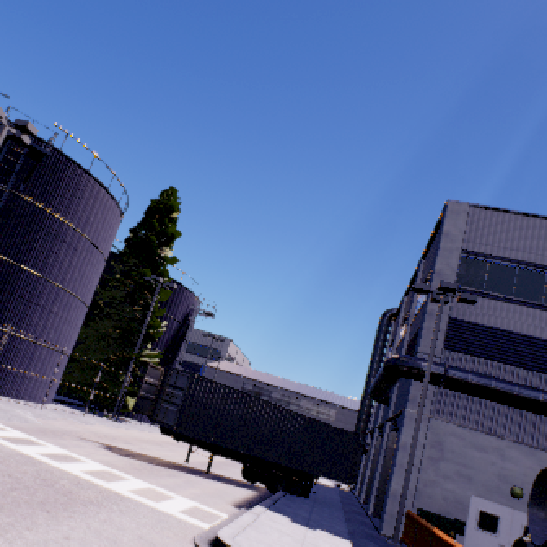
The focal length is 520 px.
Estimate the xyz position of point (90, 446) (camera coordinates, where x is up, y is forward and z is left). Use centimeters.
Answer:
(-627, 1813, 668)

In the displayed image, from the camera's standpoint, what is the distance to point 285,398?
7049 cm

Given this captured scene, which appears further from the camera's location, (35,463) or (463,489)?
(463,489)

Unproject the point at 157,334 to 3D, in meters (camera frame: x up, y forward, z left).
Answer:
(-4.47, 37.44, 8.73)

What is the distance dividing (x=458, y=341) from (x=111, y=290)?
81.6 feet

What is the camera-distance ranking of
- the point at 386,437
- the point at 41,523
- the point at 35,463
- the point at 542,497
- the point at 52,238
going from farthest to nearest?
the point at 386,437 → the point at 52,238 → the point at 542,497 → the point at 35,463 → the point at 41,523

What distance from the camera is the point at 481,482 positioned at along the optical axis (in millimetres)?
22644

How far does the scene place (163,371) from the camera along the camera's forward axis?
22.6m

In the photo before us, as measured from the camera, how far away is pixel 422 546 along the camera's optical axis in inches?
692

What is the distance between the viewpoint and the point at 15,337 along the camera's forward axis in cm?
2373

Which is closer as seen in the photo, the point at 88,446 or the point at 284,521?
the point at 284,521

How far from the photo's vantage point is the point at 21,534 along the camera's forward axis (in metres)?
6.93

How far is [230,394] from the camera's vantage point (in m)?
22.4

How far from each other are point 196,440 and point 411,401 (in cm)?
929

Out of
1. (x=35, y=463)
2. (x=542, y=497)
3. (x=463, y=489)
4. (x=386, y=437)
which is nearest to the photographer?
(x=35, y=463)

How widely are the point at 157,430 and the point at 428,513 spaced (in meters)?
24.0

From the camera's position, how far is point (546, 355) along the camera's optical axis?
24.0 meters

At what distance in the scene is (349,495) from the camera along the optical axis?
41.8 m

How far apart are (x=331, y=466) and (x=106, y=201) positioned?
1835 cm

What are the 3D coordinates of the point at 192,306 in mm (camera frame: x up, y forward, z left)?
(-3087, 47907, 7769)

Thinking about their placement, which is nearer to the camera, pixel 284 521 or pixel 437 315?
pixel 284 521

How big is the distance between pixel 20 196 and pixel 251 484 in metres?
17.7

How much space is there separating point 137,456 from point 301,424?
8234 millimetres
